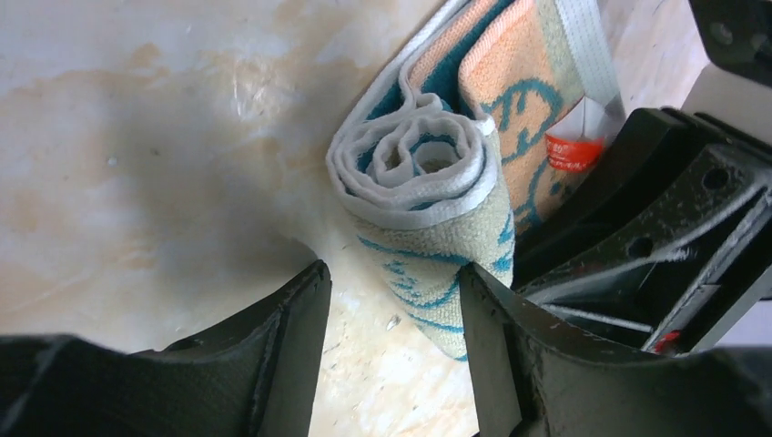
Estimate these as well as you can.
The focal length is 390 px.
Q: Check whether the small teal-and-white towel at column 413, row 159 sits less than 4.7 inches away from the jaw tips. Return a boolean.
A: True
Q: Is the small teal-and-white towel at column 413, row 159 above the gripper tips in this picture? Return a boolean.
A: True
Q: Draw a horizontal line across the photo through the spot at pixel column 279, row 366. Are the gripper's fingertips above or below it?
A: Above
